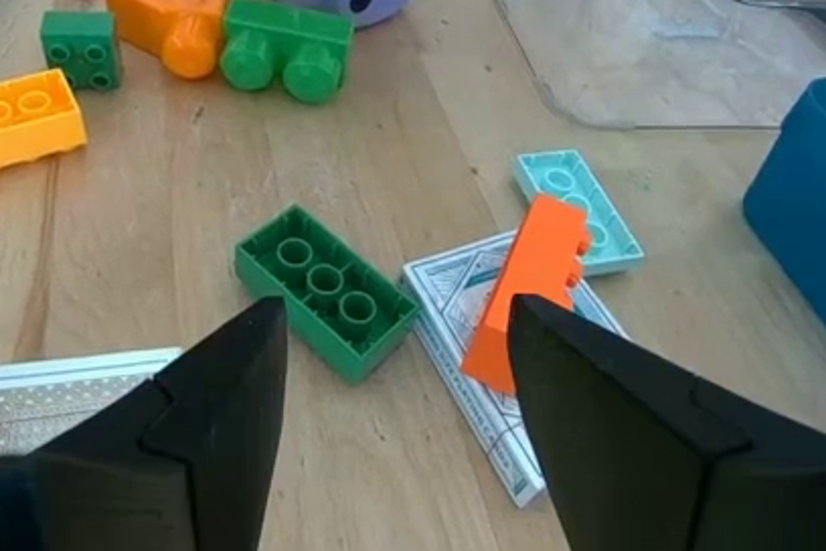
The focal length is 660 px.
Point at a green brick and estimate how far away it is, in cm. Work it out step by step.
Pixel: (296, 262)
Edges: (259, 231), (391, 351)
Size in pixels = √((391 - 259)² + (351 - 231)²) = 178 px
Physical size ≈ 6.6 cm
Distance = focal length · physical size / size in pixels = 660 · 6.6 / 178 = 24.5 cm
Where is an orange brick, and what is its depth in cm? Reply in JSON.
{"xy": [164, 3], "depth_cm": 32.1}
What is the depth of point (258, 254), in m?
0.245
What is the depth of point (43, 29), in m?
0.296
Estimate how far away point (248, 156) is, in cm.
30.2
